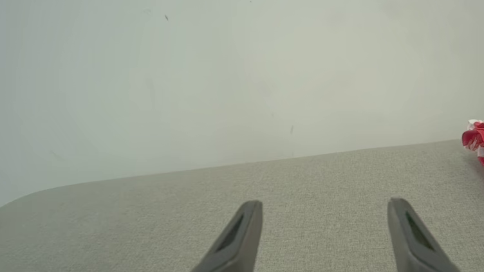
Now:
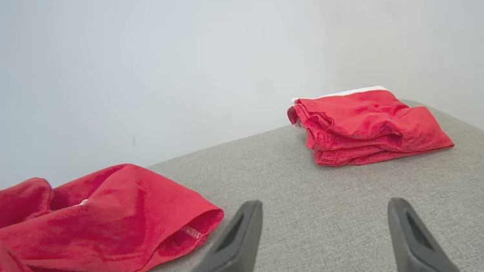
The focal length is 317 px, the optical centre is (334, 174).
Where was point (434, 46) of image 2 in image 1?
out of view
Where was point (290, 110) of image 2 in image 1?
[468, 133]
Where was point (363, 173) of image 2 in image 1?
out of view
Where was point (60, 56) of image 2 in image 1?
[254, 46]
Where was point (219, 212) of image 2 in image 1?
hidden
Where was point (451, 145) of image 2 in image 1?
out of view
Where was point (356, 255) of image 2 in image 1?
out of view
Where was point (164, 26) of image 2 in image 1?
[345, 28]
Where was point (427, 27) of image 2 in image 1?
out of view
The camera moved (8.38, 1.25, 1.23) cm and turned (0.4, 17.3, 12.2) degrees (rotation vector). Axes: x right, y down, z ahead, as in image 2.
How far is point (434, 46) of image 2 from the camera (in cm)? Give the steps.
Same point in image 1: out of view, so can't triangulate
Depth ≈ 68.6 cm
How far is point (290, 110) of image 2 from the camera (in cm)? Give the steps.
Same point in image 1: (468, 133)
Lens distortion: small
Corrected for the turn = (468, 133) rotated by (-0.4, -17.3, -12.2) degrees = (355, 122)
Disparity in x = 355 − 290 = 65 px
Pixels from centre = 355 − 334 = 21 px
Depth = (focal length × move right − pixels from centre × move ahead) / disparity = (317 × 8.38 − 21 × 1.23) / 65 = (2656.46 − 25.83) / 65 = 2630.63 / 65 = 40.5 cm
